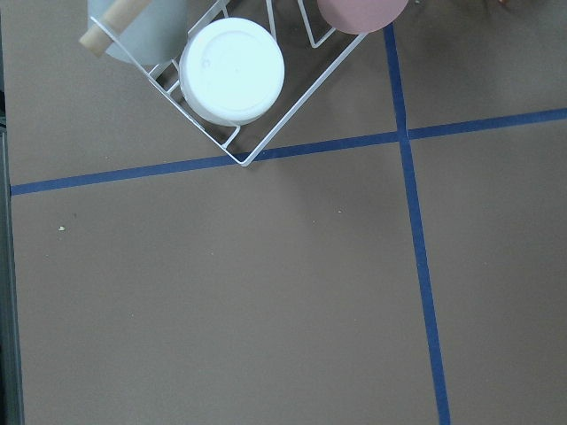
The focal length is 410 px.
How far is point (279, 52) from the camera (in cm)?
24.1
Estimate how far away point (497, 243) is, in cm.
36.9
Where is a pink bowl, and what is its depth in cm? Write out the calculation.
Location: (353, 17)
Edges: (323, 17), (396, 17)
Apparent span = 396 - 323 = 73 px
Physical span ≈ 5.8 cm
Depth = focal length * physical span / apparent span = 410 * 5.8 / 73 = 32.6 cm
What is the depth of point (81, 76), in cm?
42.1
